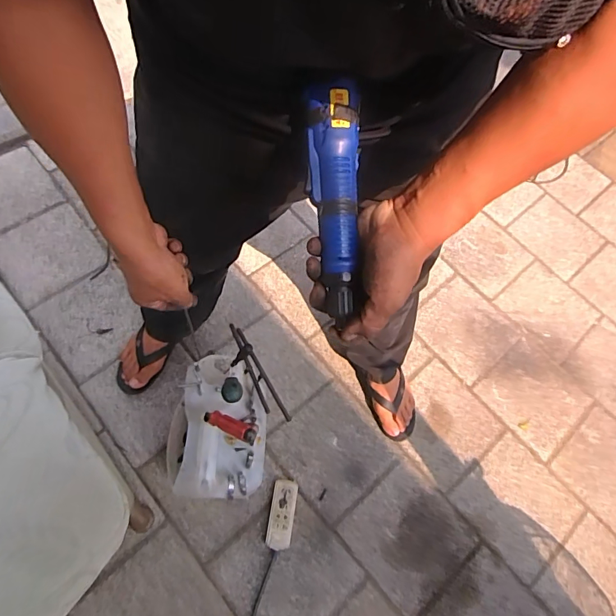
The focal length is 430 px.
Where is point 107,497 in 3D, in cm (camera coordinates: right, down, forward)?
(-26.6, 25.3, 57.6)

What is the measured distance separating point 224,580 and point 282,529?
0.15 m

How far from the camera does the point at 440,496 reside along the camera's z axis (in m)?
1.00

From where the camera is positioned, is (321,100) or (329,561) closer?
(321,100)

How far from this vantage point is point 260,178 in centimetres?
58.5

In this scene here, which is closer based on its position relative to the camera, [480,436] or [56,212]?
[480,436]

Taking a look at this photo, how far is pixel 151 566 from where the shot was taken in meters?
0.89

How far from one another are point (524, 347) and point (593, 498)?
0.39 m

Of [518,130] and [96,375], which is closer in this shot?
[518,130]

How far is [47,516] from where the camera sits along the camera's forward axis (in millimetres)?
531

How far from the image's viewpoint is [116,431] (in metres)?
0.99

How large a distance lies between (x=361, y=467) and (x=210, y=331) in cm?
50.4

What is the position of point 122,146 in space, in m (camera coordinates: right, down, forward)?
(-0.174, -0.151, 0.406)

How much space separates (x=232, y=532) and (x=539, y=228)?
48.46 inches

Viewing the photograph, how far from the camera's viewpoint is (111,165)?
404 millimetres

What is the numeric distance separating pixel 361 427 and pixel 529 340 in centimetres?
54.8

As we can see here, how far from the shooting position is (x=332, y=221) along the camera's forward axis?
43.3 cm

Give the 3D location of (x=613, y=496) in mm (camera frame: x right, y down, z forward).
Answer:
(733, 452, 1039)

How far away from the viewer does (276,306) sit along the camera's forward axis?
119.2 centimetres

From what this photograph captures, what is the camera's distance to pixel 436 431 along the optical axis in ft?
3.50

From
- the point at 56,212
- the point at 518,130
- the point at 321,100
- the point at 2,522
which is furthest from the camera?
the point at 56,212

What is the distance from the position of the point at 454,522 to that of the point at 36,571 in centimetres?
83.0

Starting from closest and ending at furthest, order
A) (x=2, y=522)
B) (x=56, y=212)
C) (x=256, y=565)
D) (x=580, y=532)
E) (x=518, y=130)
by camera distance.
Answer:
(x=518, y=130), (x=2, y=522), (x=256, y=565), (x=580, y=532), (x=56, y=212)
